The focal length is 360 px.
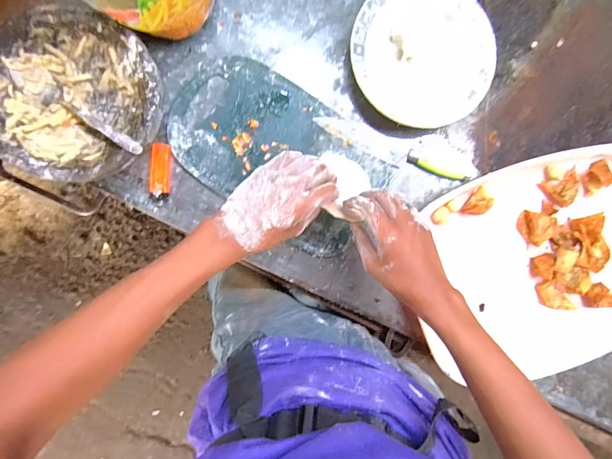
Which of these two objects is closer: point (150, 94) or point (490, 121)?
point (150, 94)

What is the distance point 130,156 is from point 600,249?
667 millimetres

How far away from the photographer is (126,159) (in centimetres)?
46.0

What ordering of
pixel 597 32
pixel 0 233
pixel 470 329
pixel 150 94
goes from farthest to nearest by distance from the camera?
1. pixel 0 233
2. pixel 597 32
3. pixel 150 94
4. pixel 470 329

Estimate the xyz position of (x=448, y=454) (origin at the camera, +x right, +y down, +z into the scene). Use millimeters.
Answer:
(144, 226, 352)

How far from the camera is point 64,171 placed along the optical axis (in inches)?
17.83

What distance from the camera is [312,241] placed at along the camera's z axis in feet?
1.692

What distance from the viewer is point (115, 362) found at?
0.324 meters

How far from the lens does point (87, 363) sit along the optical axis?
1.009ft

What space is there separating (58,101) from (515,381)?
59.3 centimetres

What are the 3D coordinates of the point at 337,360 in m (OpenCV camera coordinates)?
(0.036, 0.141, 0.389)

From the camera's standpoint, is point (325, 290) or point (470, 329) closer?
point (470, 329)

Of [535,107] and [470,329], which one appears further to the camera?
[535,107]

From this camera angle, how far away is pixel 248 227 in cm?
38.6

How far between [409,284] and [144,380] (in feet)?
3.992

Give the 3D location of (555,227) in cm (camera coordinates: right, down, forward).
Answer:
(36.5, -0.3, 49.6)

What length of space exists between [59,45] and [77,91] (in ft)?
0.180

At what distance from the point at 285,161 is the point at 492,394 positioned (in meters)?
0.313

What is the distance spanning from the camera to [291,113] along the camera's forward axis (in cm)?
51.2

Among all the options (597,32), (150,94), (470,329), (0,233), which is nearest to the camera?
(470,329)

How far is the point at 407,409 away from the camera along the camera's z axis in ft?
1.156

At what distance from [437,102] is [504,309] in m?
0.338

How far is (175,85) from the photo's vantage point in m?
0.509
